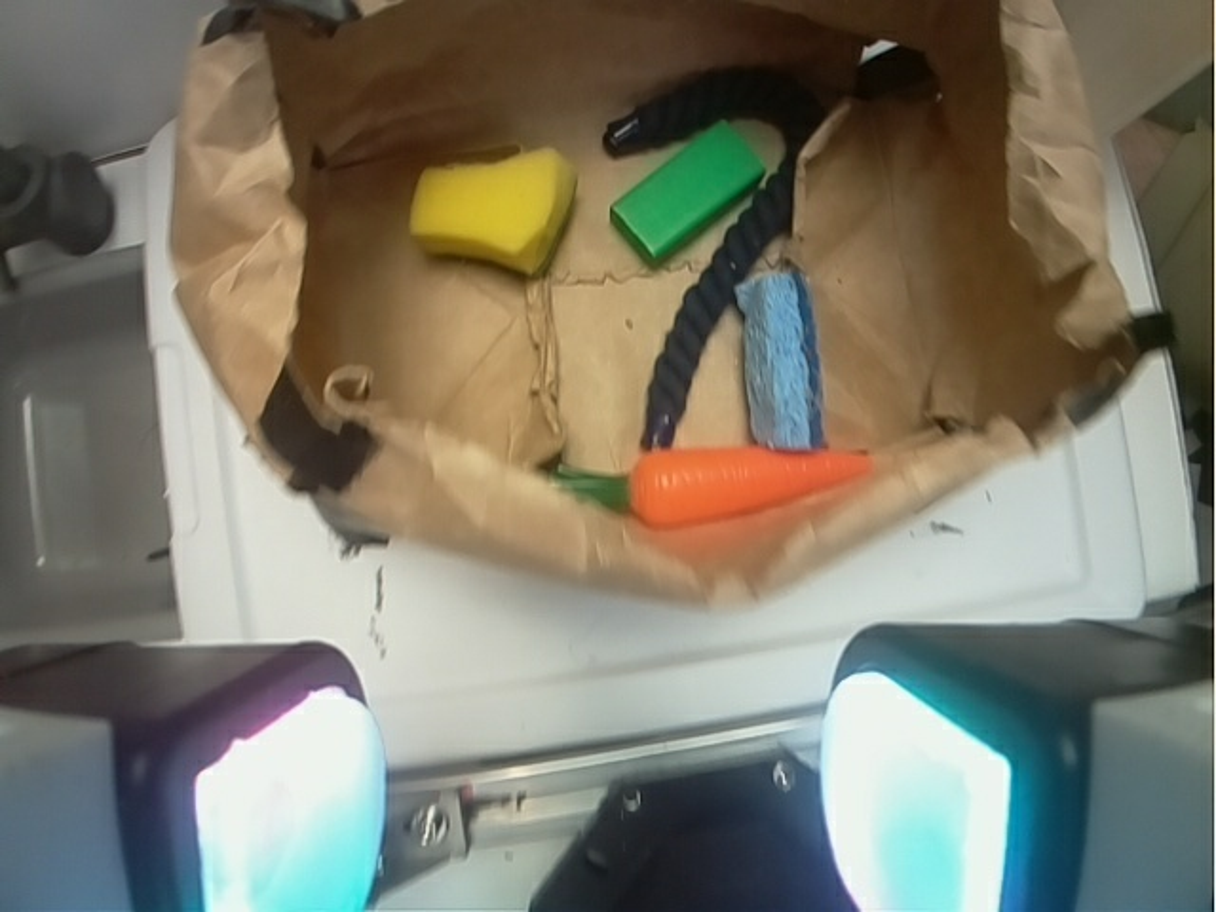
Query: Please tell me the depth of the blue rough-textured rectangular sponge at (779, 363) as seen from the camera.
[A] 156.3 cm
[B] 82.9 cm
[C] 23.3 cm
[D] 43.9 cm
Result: C
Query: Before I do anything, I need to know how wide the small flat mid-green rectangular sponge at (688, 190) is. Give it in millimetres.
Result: 31 mm
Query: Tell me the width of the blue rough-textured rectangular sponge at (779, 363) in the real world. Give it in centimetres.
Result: 2.8 cm
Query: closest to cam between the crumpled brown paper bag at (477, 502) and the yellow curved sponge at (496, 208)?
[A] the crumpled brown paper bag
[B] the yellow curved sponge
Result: A
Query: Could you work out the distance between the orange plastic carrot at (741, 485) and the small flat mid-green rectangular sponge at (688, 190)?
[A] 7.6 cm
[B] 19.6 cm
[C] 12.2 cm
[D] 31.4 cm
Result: C
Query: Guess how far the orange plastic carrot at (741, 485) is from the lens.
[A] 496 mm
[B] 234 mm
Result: B
